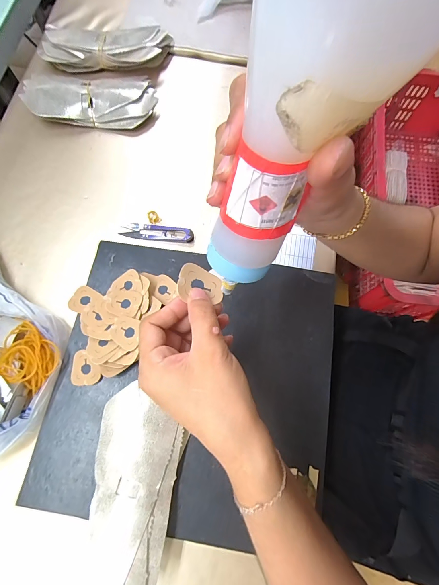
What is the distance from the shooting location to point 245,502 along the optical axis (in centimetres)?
18.8

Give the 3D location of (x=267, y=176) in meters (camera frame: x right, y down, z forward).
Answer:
(0.021, -0.052, 0.133)

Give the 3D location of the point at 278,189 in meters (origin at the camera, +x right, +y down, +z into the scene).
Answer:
(0.027, -0.048, 0.139)

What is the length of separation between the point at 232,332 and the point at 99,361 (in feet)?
0.488

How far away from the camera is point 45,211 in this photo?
0.414 metres

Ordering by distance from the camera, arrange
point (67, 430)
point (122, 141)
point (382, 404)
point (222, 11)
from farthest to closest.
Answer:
point (222, 11), point (122, 141), point (382, 404), point (67, 430)

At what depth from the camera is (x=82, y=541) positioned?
0.942 feet

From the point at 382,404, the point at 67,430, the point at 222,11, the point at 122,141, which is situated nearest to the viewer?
the point at 67,430

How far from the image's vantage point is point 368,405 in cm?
36.3

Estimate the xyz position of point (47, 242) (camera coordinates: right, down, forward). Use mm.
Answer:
(-230, -66, 400)

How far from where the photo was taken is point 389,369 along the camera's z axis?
37.1cm

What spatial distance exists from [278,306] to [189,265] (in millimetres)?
158

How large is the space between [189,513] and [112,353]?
0.596 feet

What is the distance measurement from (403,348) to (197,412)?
31.3 centimetres

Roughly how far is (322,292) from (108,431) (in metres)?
0.285

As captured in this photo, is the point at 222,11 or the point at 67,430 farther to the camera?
the point at 222,11

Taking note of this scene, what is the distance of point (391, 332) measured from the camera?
0.407 metres

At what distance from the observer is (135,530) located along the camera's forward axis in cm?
27.2

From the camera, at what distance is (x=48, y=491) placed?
11.97 inches

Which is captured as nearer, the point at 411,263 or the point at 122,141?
the point at 411,263

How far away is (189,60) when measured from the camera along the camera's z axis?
50.2 centimetres

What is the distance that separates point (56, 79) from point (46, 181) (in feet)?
0.566
